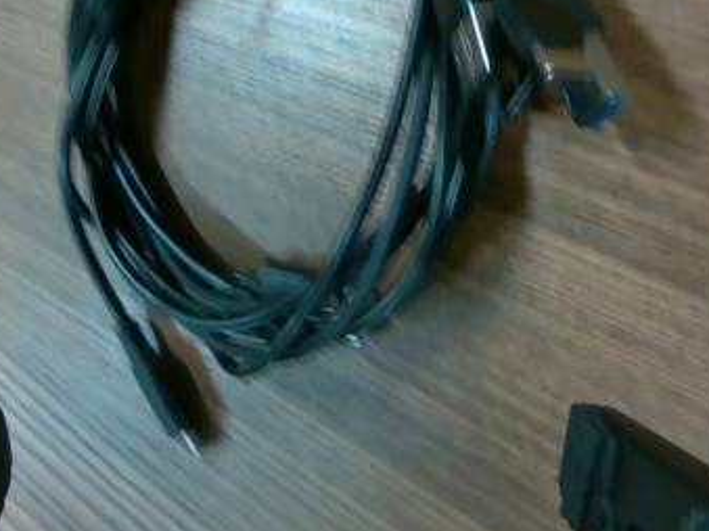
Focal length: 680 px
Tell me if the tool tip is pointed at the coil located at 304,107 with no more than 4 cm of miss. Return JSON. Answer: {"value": true}
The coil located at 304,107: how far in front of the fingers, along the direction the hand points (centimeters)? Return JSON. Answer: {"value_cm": 8.7}
